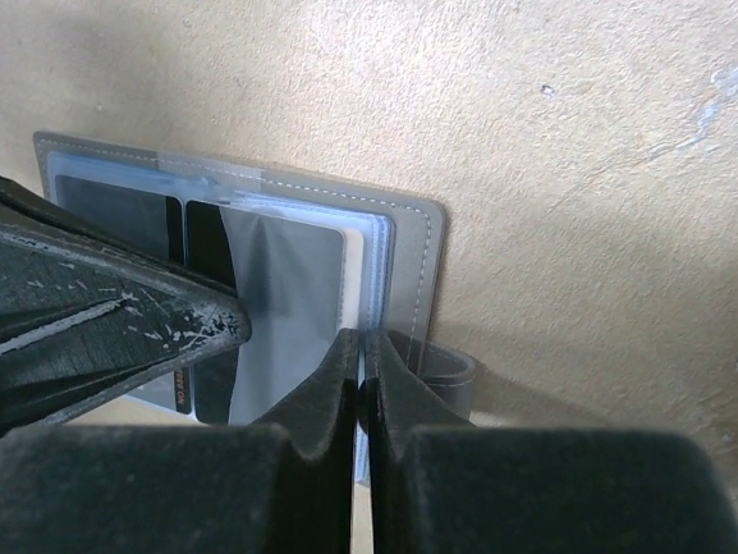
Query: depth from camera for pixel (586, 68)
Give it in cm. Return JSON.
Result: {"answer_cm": 11.3}
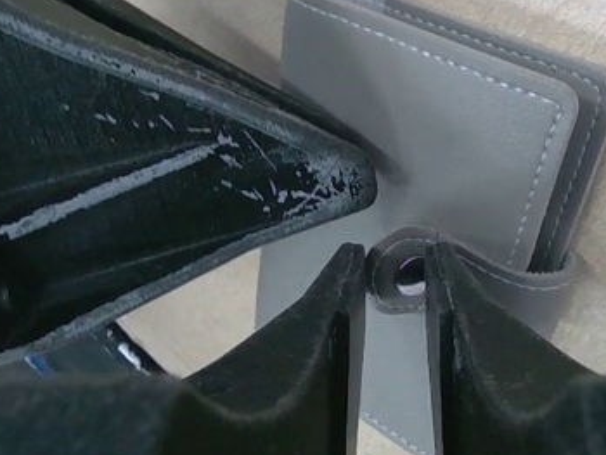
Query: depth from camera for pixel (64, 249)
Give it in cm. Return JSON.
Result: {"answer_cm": 13.3}
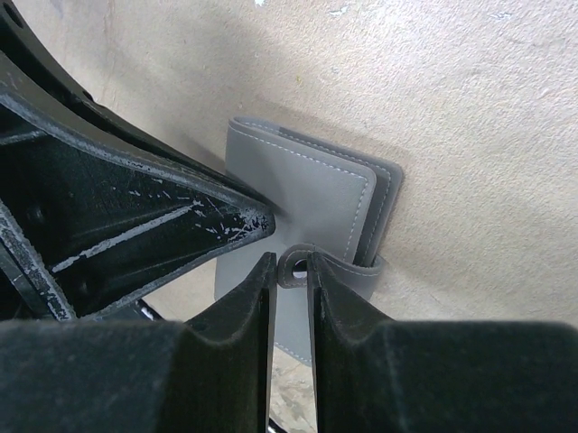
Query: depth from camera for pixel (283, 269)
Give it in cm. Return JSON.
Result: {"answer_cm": 15.1}
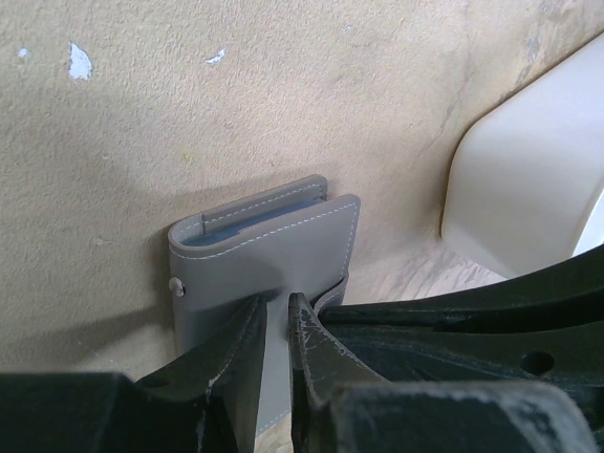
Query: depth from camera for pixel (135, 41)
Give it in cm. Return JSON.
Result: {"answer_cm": 9.9}
